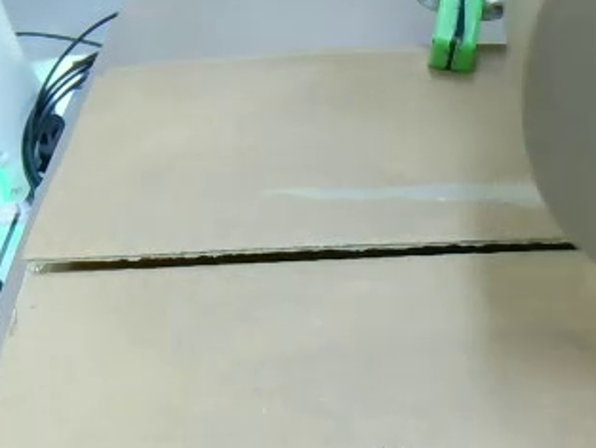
1. How far off is the surface at (178, 338) from whoever took this picture? In centimeters, please.
18.8 cm
2. Which is farther from the spot the photo was taken from, the surface at (181, 14) or the surface at (341, 342)?
The surface at (181, 14)
3. Estimate how far from the lens the surface at (568, 368) is. In centimeters, please.
17.8 cm
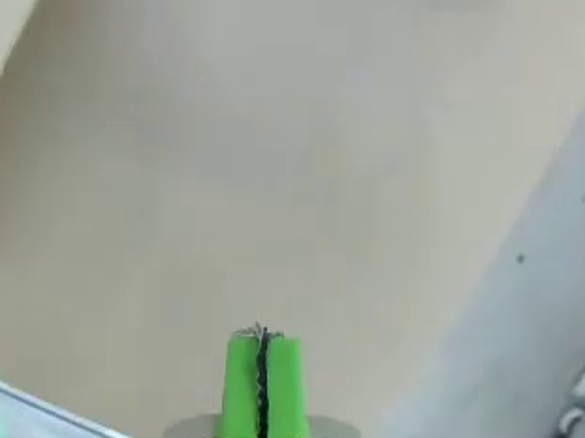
4. How far off is the surface at (371, 149) from whoever took this picture? In centimeters, please.
47.1 cm
5. Which is farther from the spot the photo was taken from, the surface at (555, 10) or the surface at (578, 217)?
The surface at (578, 217)
6. Estimate how far from the lens the surface at (360, 19) is. In centimeters, please.
44.1 cm
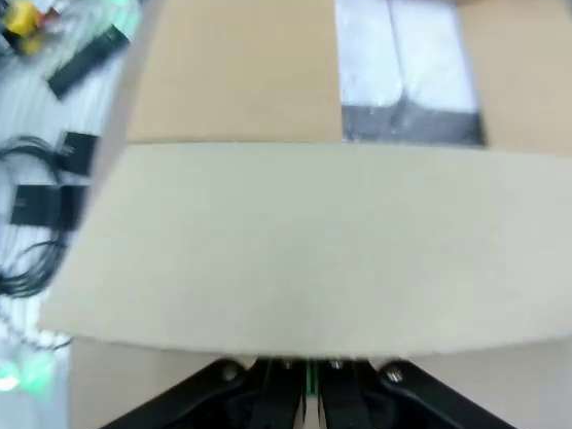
7. How far off is the surface at (476, 273) from whoever took this picture? In centimeters, please.
11.9 cm
8. Which is farther from the spot the photo was taken from, the surface at (389, 340) or the surface at (159, 36)?
The surface at (159, 36)
9. Estimate how far from the lens the surface at (445, 331) is. In centimeters, please.
10.1 cm
